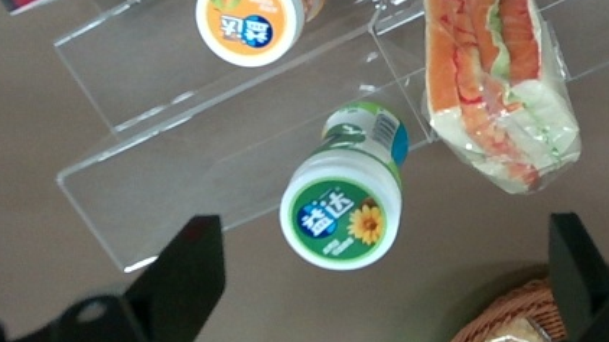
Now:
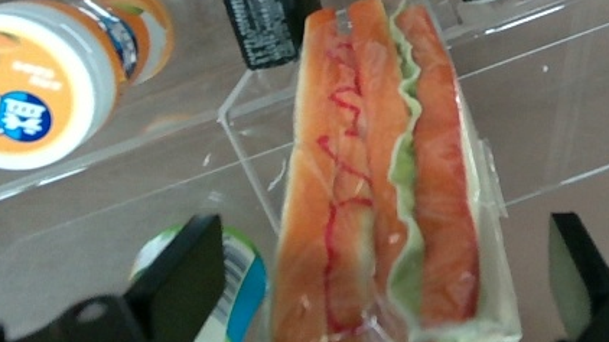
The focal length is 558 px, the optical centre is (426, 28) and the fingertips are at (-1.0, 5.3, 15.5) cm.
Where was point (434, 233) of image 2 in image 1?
[515, 49]
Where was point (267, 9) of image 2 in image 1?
out of view
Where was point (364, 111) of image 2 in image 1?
[466, 0]
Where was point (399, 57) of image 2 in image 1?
out of view
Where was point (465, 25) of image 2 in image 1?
out of view
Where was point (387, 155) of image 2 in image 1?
[483, 18]
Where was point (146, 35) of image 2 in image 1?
out of view
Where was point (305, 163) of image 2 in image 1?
[435, 28]
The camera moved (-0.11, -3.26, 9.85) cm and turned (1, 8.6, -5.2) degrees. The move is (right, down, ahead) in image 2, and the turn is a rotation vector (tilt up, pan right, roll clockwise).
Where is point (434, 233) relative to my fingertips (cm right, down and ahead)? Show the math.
In image 1: (515, 49)
Lens distortion: small
With the camera's turn undone = (515, 49) rotated by (-1, -8.6, 5.2) degrees = (428, 63)
Parallax in y = 63 - 233 = -170 px
Pixels from centre = 63 - 28 = 35 px
Depth = (focal length * move down - pixels from centre * move ahead) / parallax = (558 * (-3.26) - 35 * 9.85) / (-170) = (-1819.08 - 344.75) / (-170) = -2163.83 / (-170) = 12.7 cm
Right of the camera = (x - centre x) * depth / focal length = (434 - 426) * 12.7 / 558 = 0.2 cm
Down from the camera = (y - centre y) * depth / focal length = (233 - 28) * 12.7 / 558 = 4.7 cm
From the fingertips = (right, down, depth) - fingertips = (0.2, 4.7, 12.7) - (-1.0, 5.3, 15.5) = (1.2, -0.6, -2.8) cm
Between the fingers? maybe
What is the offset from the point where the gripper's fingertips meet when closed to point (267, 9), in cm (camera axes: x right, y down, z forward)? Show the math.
In image 1: out of view, so can't triangulate
Estimated depth ≈ 20.7 cm
Right of the camera = (x - centre x) * depth / focal length = (267 - 426) * 20.7 / 558 = -5.9 cm
Down from the camera = (y - centre y) * depth / focal length = (9 - 28) * 20.7 / 558 = -0.7 cm
From the fingertips = (right, down, depth) - fingertips = (-5.9, -0.7, 20.7) - (-1.0, 5.3, 15.5) = (-4.9, -6.0, 5.2) cm
Between the fingers? no
